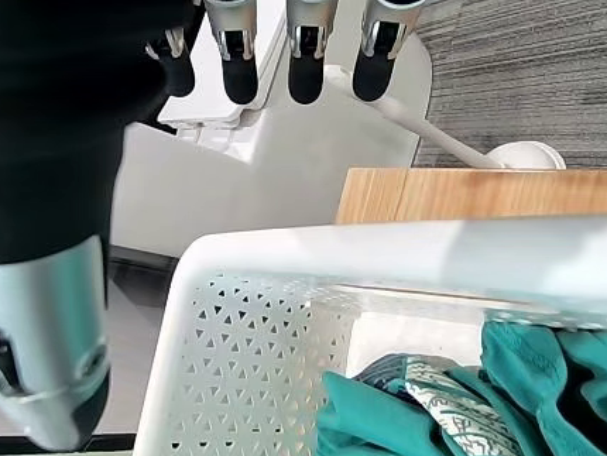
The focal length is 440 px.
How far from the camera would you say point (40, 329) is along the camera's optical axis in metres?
0.064

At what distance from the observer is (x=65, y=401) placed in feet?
0.244

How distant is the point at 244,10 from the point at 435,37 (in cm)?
97.6

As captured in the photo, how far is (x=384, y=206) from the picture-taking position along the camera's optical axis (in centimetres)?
37.9

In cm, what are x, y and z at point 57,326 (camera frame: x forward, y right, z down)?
(6.6, -3.8, 1.5)

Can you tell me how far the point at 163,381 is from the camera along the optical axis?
0.250 meters

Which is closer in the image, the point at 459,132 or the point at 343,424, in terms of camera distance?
the point at 343,424

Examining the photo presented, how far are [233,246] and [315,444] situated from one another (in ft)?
0.536

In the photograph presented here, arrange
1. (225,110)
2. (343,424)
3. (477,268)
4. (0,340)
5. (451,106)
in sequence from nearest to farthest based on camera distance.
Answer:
1. (0,340)
2. (477,268)
3. (343,424)
4. (225,110)
5. (451,106)

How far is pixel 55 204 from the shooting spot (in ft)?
0.181

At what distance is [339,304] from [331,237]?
0.139 meters

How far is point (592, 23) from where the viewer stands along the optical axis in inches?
30.20

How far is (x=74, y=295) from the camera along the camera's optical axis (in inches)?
2.57

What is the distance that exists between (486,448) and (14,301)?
210mm

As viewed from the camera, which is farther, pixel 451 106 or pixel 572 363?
pixel 451 106

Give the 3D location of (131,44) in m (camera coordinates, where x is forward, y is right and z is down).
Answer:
(0.052, -0.021, -0.022)

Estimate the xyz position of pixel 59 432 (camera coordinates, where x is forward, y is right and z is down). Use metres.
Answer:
(0.080, -0.045, 0.038)

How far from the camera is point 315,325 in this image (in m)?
0.315

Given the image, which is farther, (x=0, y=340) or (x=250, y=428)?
(x=250, y=428)

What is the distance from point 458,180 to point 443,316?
0.368 feet

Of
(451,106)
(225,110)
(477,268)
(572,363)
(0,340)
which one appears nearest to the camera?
(0,340)

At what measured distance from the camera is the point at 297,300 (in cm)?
30.4

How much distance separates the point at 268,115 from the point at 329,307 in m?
0.399
